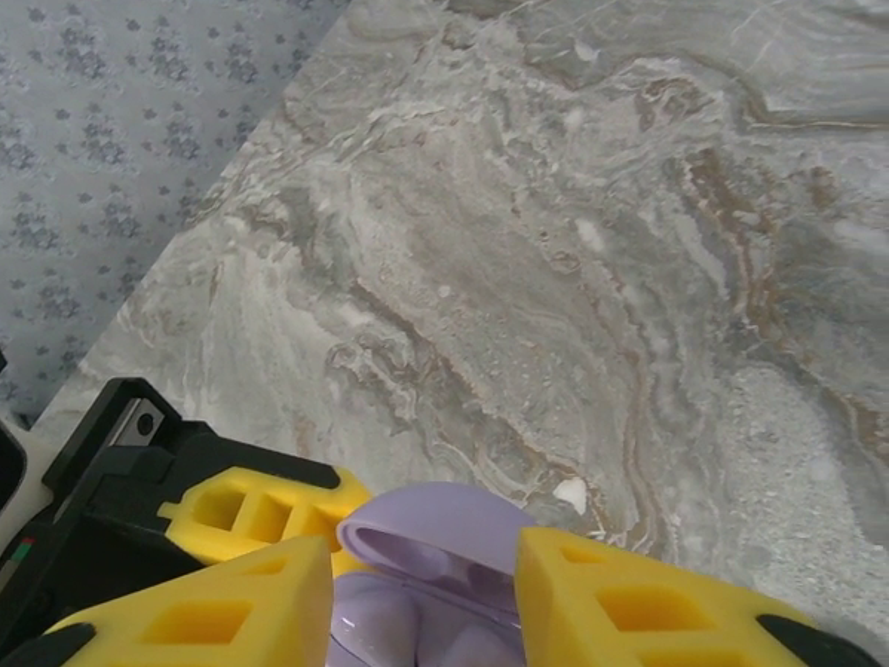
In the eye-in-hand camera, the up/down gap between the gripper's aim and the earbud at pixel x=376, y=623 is 17 millimeters down.
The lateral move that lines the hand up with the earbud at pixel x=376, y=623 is 8 millimeters to the left.
